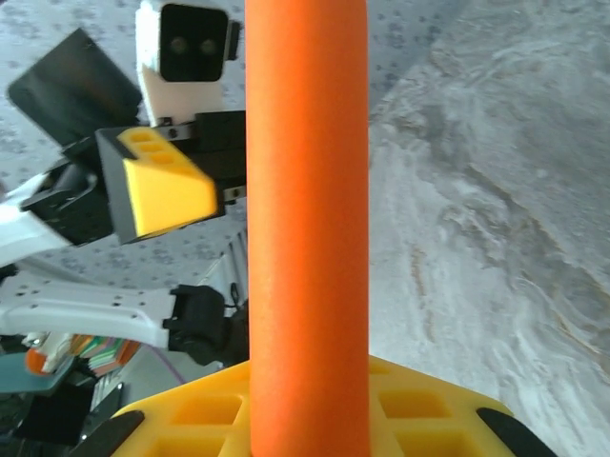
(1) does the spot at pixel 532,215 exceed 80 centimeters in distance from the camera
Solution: No.
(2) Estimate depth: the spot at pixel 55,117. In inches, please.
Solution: 10.1
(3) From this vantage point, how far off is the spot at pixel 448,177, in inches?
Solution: 18.4
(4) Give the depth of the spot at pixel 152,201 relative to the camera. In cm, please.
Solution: 16.2
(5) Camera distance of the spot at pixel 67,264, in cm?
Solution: 72.1
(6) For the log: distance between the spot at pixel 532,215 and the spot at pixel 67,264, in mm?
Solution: 781
